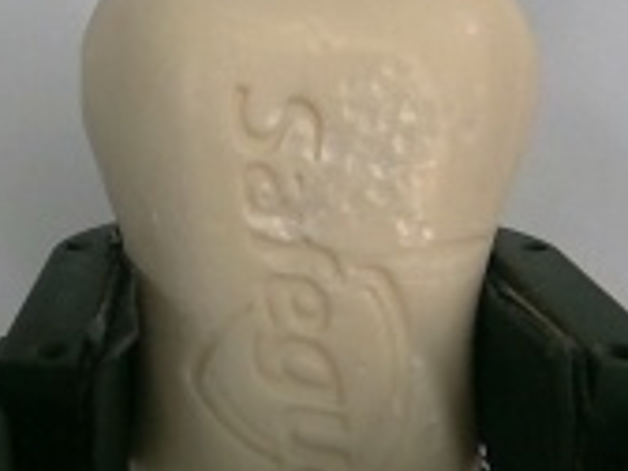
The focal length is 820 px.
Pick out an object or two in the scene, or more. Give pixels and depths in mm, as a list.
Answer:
- cream soap bar (308, 356): 76 mm

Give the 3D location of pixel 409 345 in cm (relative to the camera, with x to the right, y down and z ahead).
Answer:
(0.9, 1.0, 7.8)

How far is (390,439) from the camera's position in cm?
7.8

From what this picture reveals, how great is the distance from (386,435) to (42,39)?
0.140 m

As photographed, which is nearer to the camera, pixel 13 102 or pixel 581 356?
pixel 581 356

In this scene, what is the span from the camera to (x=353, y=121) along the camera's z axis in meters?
0.074

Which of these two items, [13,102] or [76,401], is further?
[13,102]

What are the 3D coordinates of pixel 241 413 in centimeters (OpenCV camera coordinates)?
(-0.7, 1.7, 7.6)

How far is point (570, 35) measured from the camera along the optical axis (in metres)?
0.209

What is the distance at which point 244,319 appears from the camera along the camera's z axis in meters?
0.075

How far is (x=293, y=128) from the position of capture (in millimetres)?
73

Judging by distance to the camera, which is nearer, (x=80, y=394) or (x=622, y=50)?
(x=80, y=394)

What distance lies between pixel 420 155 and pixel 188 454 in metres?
0.036

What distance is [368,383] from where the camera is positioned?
0.077 meters

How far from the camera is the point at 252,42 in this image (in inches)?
2.88

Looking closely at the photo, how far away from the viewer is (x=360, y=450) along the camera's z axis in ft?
0.253
